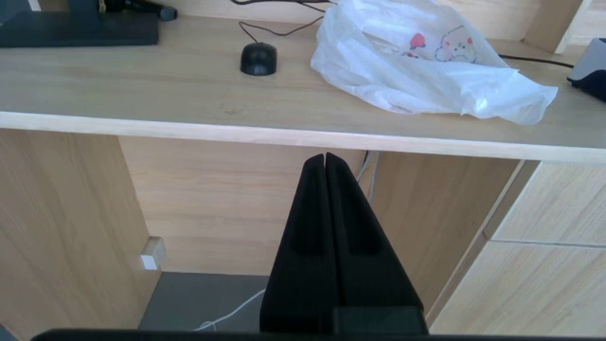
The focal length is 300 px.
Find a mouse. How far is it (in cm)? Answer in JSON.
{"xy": [259, 53], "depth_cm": 42.4}
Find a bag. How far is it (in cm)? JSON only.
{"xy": [418, 62], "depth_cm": 30.1}
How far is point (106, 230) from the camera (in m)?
0.846
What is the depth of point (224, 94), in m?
0.353
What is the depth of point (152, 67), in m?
0.412
